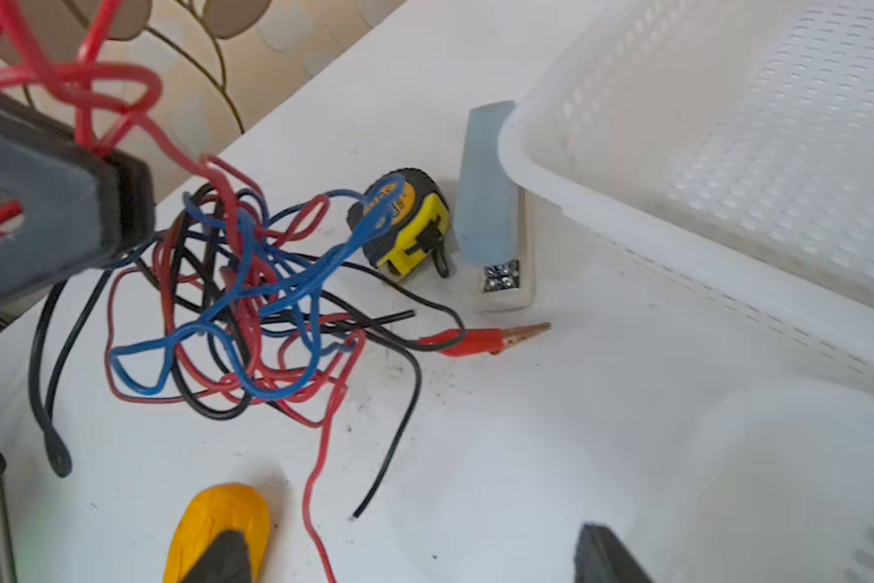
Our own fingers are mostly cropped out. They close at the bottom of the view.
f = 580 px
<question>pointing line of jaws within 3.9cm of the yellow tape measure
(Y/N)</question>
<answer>N</answer>
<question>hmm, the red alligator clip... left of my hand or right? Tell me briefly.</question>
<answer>Right!</answer>
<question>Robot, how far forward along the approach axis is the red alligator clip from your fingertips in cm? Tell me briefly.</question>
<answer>Around 23.1cm to go.</answer>
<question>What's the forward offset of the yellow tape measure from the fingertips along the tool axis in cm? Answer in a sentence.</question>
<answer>The yellow tape measure is 29.9cm ahead.</answer>
